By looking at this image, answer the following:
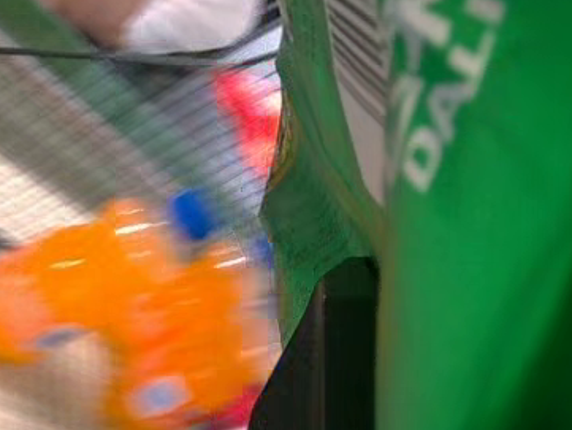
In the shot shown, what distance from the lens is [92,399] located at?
41.2 cm

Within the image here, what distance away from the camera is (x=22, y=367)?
1.240ft

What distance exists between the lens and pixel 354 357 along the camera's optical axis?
71 mm

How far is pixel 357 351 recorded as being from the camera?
0.072 m

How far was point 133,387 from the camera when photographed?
0.397 meters

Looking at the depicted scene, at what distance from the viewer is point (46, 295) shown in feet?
1.077

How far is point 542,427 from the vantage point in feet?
0.197

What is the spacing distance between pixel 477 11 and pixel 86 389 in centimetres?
40.6

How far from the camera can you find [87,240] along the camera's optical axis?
0.335 metres

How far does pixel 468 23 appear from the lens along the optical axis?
0.198 ft

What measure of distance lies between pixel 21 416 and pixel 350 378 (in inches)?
13.52

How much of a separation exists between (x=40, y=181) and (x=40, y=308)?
0.633 ft

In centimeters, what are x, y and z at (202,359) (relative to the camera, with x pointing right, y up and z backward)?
(-5.2, -9.0, -39.2)

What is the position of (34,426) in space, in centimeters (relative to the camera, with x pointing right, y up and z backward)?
(-14.5, -12.2, -36.3)

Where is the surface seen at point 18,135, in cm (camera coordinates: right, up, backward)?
(-19.5, 5.8, -46.8)

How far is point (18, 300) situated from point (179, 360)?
10.7 cm

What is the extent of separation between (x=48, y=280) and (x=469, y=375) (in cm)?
30.5
